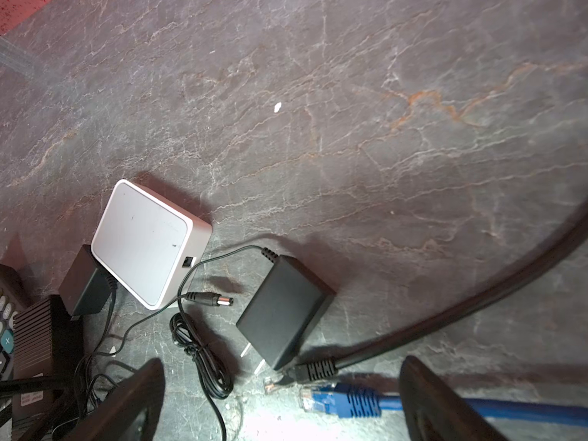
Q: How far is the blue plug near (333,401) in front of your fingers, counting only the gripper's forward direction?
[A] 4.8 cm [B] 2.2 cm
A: [B] 2.2 cm
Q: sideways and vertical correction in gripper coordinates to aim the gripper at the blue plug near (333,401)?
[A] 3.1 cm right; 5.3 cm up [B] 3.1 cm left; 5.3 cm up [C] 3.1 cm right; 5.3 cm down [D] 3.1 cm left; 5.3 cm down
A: [C] 3.1 cm right; 5.3 cm down
